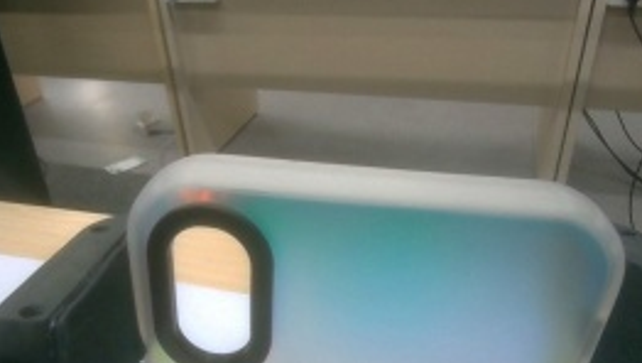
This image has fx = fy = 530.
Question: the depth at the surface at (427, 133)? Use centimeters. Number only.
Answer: 211.3

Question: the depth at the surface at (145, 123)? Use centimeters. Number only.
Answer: 224.2

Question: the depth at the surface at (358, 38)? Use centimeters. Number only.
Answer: 152.1

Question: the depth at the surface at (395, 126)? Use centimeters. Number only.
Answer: 217.7

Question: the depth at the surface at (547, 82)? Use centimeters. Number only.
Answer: 147.2

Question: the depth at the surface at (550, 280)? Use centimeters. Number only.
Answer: 7.5

